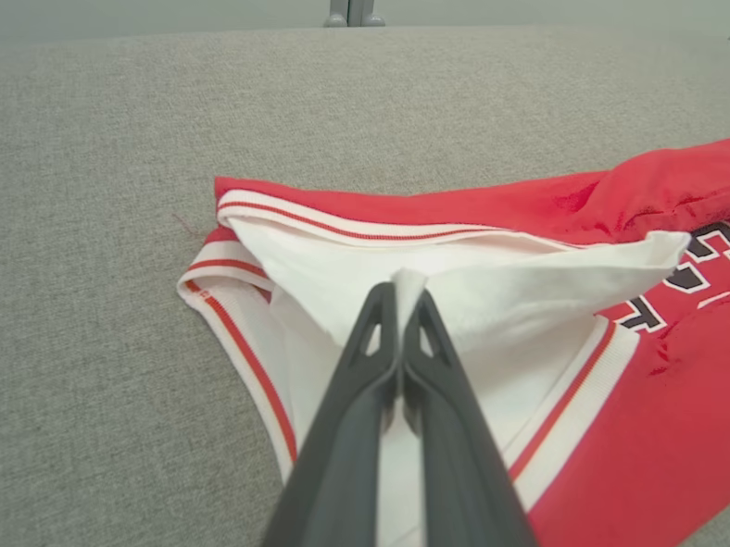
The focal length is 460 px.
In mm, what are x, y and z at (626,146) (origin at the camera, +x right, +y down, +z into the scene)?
(179, -87, 302)

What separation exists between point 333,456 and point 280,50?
0.336 meters

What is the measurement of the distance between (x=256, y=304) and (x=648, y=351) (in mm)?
159

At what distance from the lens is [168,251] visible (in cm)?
19.6

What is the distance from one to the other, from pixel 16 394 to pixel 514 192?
221 mm

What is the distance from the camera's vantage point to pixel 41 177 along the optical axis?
0.704 feet

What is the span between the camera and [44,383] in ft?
0.508

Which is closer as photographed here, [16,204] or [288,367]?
[288,367]

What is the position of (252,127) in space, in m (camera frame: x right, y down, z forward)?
(-0.064, -0.083, 0.258)

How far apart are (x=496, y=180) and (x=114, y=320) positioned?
7.94 inches

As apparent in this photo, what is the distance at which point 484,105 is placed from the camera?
1.011 feet

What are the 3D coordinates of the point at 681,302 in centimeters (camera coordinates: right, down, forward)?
(15.7, 1.4, 21.6)

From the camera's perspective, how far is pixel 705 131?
0.338 m

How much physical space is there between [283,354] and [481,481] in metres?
0.115

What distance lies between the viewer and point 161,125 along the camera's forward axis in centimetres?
25.1

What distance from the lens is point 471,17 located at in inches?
31.88

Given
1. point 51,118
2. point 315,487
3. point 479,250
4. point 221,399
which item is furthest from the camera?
point 51,118

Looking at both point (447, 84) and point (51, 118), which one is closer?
point (51, 118)

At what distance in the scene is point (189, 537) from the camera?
0.135 metres

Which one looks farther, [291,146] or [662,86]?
[662,86]

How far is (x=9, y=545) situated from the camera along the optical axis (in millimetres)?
127

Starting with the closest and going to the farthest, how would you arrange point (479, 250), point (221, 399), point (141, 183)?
1. point (221, 399)
2. point (479, 250)
3. point (141, 183)

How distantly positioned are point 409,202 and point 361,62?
0.556 feet
